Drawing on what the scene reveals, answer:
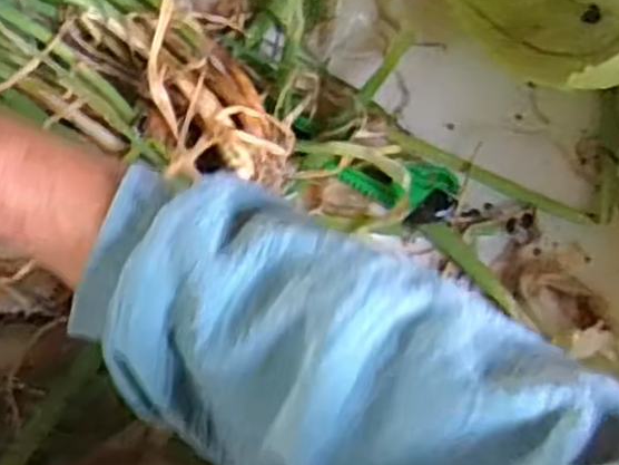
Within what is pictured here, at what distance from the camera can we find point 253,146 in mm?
440

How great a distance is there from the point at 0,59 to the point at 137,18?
0.08 metres

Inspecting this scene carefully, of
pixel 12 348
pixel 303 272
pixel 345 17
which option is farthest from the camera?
pixel 345 17

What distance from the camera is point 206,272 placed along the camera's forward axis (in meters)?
0.26

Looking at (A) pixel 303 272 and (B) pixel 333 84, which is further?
(B) pixel 333 84

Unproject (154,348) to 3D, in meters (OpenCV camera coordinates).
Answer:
(-0.050, 0.037, 0.275)

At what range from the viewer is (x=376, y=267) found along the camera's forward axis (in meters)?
0.27

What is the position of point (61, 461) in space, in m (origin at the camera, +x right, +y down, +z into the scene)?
(-0.129, 0.118, 0.446)

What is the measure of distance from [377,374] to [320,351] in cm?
1.9

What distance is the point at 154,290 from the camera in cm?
26.8

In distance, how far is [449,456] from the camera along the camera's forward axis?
0.25 m

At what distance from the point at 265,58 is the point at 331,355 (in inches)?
11.01

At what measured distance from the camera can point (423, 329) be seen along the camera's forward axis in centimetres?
26.4

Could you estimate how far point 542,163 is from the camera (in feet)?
1.65

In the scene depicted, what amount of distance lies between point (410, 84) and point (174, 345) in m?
0.28

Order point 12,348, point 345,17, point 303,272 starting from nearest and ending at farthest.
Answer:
point 303,272 → point 12,348 → point 345,17

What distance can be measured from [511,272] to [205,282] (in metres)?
0.26

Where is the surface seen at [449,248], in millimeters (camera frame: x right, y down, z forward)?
(75, 8, 479)

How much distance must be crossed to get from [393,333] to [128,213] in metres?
0.09

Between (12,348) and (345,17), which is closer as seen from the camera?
(12,348)

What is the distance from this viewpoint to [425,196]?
475 millimetres

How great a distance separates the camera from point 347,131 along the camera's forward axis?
47.6 cm
